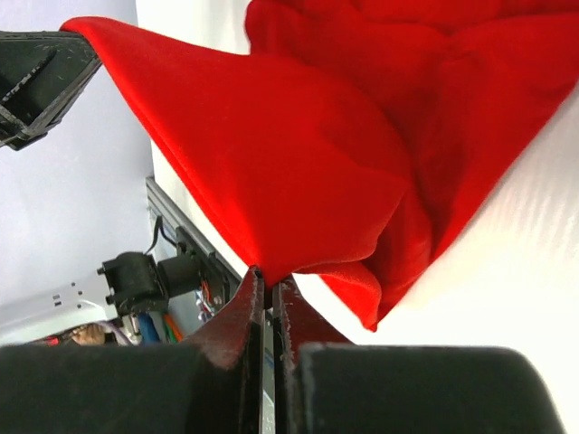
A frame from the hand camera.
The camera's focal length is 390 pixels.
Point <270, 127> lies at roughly 19 cm from the camera.
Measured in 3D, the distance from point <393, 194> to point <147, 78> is 14 cm.
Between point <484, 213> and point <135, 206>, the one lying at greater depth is point <135, 206>.
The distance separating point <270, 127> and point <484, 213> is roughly 13 cm.
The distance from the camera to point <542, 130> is 18 cm.
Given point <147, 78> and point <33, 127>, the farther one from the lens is point <33, 127>.
